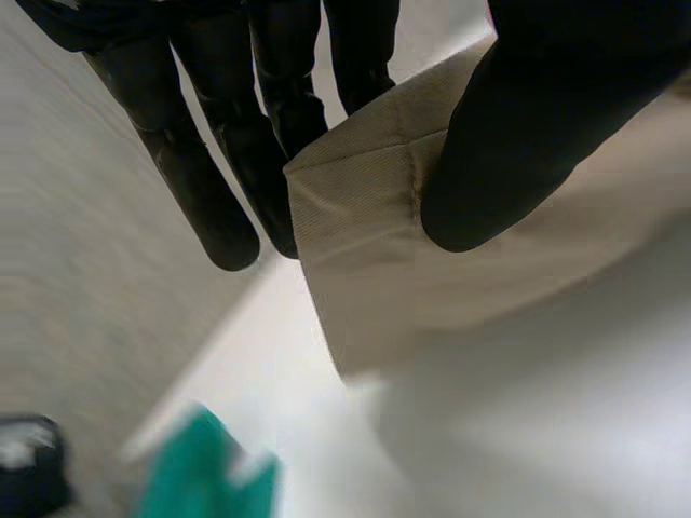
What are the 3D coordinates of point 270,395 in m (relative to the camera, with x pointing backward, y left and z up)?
(-0.380, 0.068, -0.119)

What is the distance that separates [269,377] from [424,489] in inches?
8.54

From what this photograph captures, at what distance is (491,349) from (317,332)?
0.614 ft

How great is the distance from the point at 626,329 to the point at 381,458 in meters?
0.150

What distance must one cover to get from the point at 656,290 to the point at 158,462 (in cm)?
32.8

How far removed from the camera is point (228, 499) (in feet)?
0.921

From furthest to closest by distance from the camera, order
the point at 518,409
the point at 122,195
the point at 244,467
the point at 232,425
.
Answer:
the point at 122,195 > the point at 232,425 > the point at 244,467 > the point at 518,409

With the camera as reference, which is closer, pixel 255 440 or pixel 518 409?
pixel 518 409

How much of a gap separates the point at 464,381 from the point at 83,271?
0.473 m

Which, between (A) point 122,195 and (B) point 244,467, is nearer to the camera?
(B) point 244,467

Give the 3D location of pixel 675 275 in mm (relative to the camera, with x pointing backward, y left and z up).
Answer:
(-211, -166, -7)

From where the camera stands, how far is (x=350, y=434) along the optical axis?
280 millimetres

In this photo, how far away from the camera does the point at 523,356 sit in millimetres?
236

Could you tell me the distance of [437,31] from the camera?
0.893m

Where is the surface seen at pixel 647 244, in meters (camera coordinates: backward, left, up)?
(-0.230, -0.165, 0.010)

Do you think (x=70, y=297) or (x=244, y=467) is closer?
(x=244, y=467)

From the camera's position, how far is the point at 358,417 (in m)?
0.286

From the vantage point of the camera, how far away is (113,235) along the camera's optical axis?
1.746ft

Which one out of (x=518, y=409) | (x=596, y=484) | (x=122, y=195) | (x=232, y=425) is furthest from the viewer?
(x=122, y=195)

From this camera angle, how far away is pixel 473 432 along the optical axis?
0.224 metres

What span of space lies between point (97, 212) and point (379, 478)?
0.470m

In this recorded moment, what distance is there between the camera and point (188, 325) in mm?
582

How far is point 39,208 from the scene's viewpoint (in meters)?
0.488
